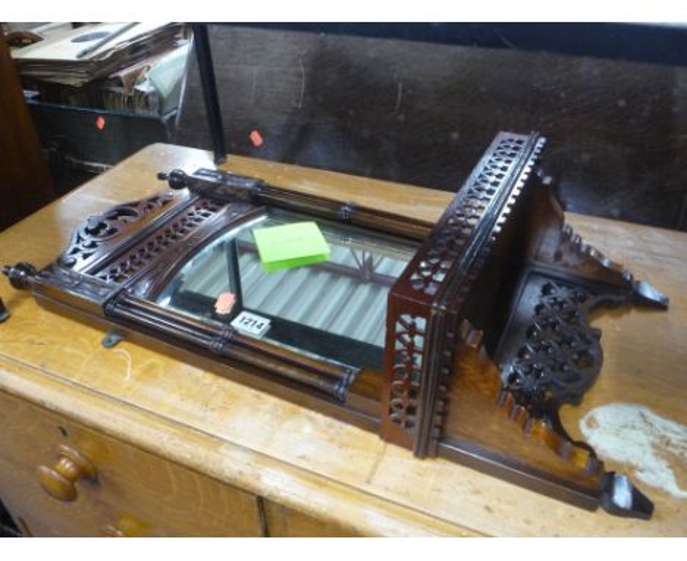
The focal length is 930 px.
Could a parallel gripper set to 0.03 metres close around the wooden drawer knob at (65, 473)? No
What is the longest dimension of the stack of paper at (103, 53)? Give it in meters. I'd say 0.293 metres.
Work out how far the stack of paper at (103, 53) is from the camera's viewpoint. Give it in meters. Somewhere near 1.569 metres.
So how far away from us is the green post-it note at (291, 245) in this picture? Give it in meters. 1.114 metres, roughly.
